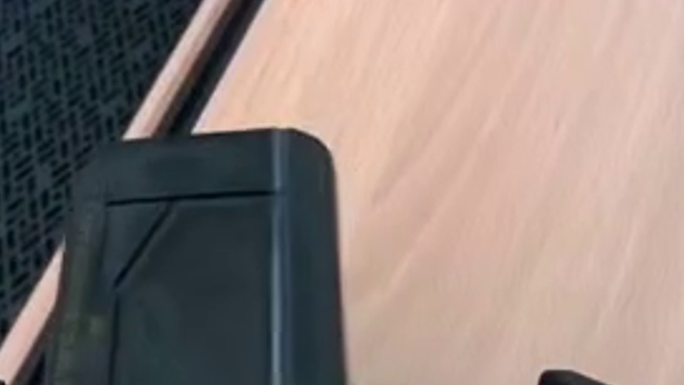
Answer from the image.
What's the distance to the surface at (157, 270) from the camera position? Around 8.7cm.
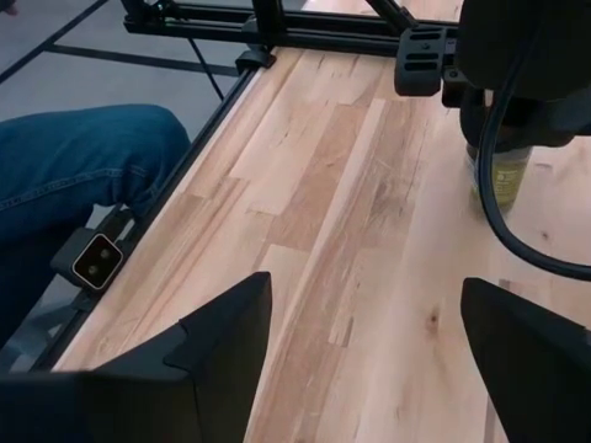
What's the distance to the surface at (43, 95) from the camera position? Around 202.9cm.
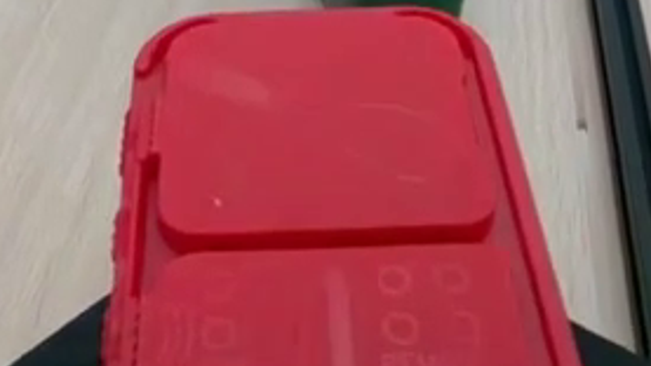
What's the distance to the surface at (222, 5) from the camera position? Around 22.8cm.
